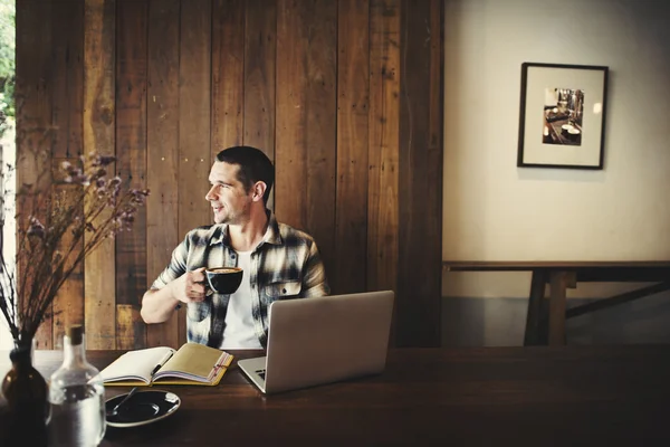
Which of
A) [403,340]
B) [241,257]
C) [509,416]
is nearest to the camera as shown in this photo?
[509,416]

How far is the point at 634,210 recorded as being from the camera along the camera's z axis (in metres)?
2.78

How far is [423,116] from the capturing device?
7.69 feet

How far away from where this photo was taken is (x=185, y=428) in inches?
38.2

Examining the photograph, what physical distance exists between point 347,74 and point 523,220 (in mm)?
1296

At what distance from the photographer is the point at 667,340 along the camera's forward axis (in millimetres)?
2863

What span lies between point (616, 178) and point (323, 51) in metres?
1.85

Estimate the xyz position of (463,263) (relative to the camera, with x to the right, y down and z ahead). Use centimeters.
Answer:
(68, 21, 248)

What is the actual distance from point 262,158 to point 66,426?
1.43m

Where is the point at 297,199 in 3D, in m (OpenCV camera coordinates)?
(-0.18, -0.12, 2.32)

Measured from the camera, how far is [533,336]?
2.53 metres

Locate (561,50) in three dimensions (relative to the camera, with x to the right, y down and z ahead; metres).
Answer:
(1.28, -0.98, 2.67)

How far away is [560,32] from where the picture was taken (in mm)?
2668

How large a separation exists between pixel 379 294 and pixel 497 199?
1697mm

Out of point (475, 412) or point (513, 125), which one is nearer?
point (475, 412)

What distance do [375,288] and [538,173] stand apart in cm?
118

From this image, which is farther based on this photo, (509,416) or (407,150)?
(407,150)

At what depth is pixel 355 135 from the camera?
7.63ft

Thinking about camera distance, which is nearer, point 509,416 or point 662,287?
point 509,416

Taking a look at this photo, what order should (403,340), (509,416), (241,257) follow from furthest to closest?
(403,340), (241,257), (509,416)

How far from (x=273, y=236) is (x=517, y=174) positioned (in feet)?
4.91

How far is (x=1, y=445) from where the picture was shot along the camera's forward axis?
83 centimetres

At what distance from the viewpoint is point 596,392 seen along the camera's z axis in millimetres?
1179
